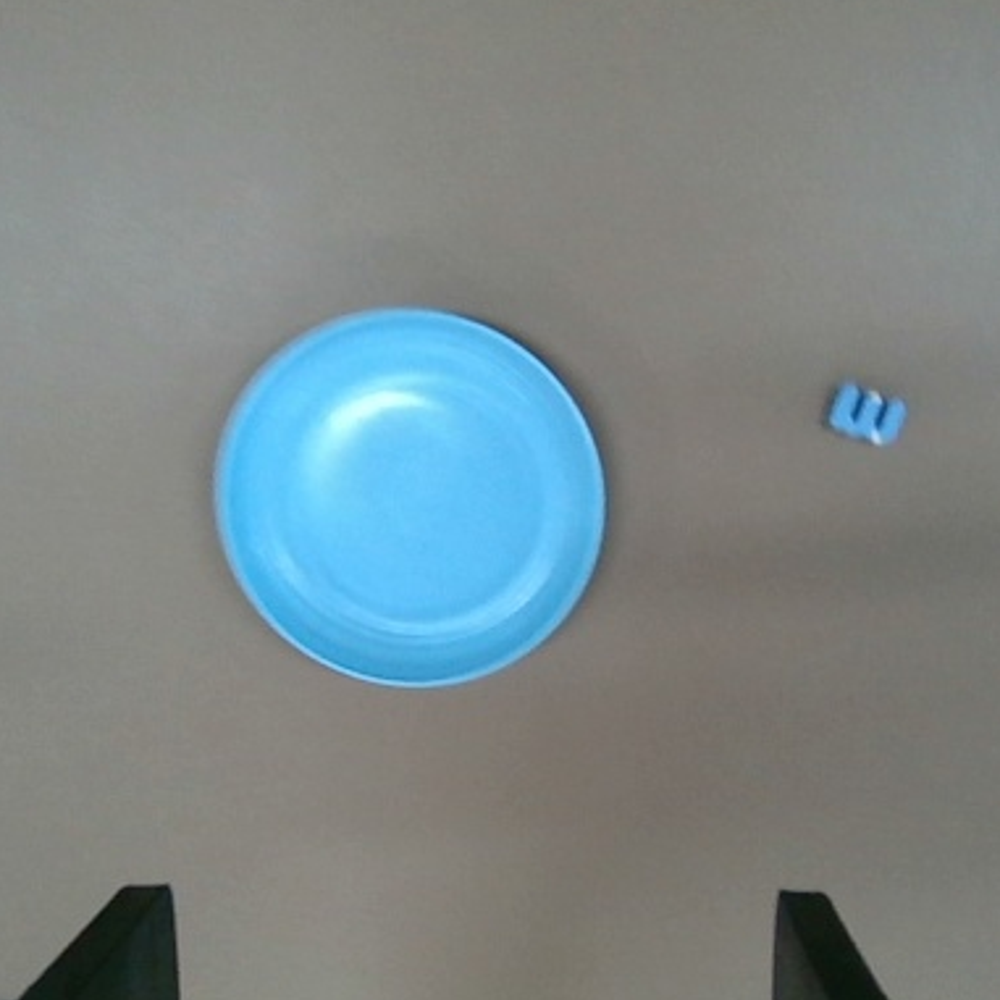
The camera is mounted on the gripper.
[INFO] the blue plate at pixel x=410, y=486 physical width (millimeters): 200
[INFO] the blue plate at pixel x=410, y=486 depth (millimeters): 548
